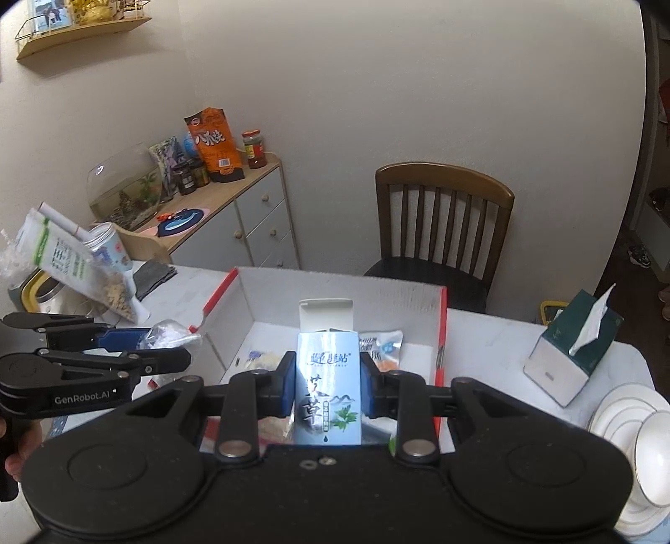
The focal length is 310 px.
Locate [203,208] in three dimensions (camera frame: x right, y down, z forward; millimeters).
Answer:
(-353, -220, 820)

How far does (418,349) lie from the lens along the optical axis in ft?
1.34

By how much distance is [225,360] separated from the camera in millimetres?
412

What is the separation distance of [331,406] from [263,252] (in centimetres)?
99.1

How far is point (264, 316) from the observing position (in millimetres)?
471

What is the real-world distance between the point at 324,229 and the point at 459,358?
3.008 ft

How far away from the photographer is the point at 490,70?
25.47 inches

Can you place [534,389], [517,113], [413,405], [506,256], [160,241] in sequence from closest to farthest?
[413,405] < [534,389] < [160,241] < [517,113] < [506,256]

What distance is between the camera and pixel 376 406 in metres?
0.10

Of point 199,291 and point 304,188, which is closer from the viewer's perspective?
point 199,291

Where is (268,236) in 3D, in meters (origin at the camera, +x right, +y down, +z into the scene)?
(-0.212, -0.176, 1.090)

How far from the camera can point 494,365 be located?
36.9cm

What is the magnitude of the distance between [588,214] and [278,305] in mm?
1057

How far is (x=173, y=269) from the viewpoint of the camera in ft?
2.04

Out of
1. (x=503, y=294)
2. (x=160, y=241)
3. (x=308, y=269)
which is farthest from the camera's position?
(x=308, y=269)

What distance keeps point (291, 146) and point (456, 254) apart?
0.70m

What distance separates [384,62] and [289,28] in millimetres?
335

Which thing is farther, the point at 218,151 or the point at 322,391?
the point at 218,151

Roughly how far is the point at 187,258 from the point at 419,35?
902 mm

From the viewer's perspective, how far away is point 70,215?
2.054 feet

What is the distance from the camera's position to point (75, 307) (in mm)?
442

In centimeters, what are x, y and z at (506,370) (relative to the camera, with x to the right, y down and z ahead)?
(24.0, 11.4, 35.9)

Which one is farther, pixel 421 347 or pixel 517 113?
pixel 517 113
